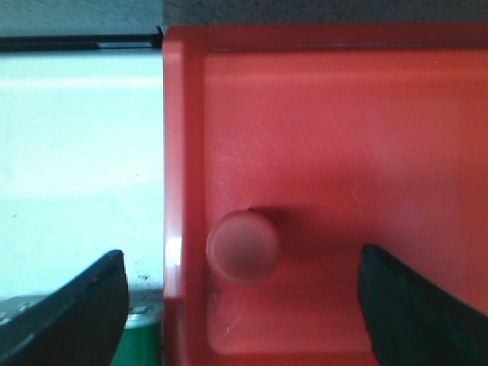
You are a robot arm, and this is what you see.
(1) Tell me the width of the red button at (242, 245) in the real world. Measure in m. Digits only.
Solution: 0.036
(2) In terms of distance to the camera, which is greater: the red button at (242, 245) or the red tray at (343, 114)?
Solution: red tray
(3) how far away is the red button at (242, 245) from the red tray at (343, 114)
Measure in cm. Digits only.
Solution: 13.8
